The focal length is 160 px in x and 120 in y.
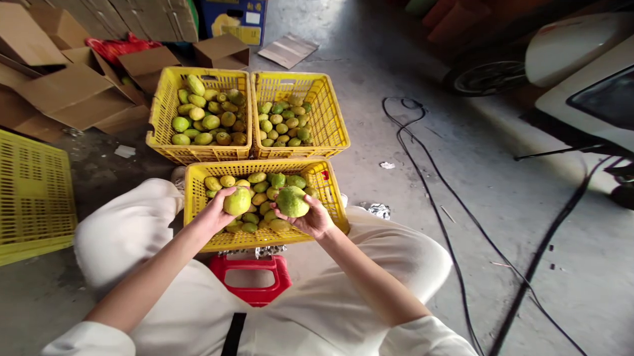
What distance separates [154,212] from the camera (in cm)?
24.7

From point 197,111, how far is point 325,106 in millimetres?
561

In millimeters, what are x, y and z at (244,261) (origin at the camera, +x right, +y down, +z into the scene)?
(-268, 428, 538)

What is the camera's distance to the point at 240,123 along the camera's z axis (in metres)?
0.631

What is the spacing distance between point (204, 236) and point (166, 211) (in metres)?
0.205

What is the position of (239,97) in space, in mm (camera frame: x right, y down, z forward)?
(-316, -449, 591)

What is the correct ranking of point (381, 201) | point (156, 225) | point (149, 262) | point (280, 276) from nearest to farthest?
1. point (149, 262)
2. point (156, 225)
3. point (280, 276)
4. point (381, 201)

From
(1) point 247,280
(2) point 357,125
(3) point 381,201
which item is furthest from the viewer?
(2) point 357,125

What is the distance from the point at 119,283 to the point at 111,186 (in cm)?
73.7

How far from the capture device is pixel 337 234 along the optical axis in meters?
0.319

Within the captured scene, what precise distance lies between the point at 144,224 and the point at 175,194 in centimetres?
28.4

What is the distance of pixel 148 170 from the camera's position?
20.76 inches

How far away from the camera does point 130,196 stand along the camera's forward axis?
0.233 m

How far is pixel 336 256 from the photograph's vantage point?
308mm

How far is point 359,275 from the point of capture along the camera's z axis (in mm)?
301

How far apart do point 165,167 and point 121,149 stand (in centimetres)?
24.0

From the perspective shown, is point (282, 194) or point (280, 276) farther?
point (280, 276)

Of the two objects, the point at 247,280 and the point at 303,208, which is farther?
the point at 247,280

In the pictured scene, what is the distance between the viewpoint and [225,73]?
1.816 ft

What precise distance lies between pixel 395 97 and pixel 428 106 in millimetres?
228

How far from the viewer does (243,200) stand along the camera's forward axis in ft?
0.832

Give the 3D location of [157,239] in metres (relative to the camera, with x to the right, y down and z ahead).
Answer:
(-0.293, 0.157, 0.213)

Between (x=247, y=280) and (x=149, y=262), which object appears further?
(x=247, y=280)
